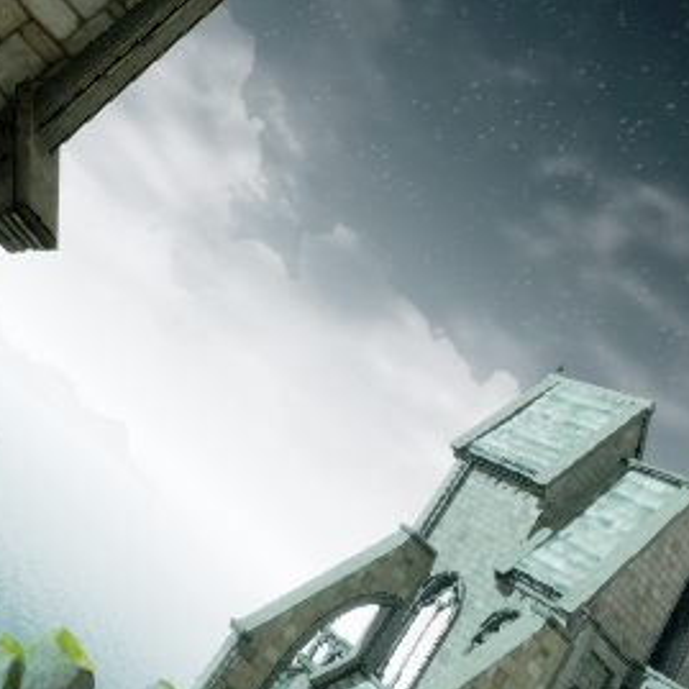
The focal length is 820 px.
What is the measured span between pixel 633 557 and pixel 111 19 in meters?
25.3

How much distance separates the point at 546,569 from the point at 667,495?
5.32 metres

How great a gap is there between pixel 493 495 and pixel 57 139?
26971mm

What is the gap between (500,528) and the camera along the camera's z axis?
31.9 m

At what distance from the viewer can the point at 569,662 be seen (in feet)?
89.4

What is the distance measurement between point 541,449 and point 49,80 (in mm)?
27596

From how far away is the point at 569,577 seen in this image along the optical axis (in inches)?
1129

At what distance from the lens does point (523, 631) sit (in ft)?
87.2

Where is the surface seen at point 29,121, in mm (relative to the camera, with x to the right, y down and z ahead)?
(-3267, -2368, 8411)

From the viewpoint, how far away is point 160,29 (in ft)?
29.5

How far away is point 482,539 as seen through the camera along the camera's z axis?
32197 millimetres

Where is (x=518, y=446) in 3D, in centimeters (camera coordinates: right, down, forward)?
(697, 365, 3378)

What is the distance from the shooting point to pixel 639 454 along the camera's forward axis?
33243 millimetres

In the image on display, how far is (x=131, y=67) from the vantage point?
29.8ft

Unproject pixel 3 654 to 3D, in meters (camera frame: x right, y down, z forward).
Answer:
(-9.61, 8.31, 26.62)

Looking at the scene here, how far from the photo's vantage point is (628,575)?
28789 mm
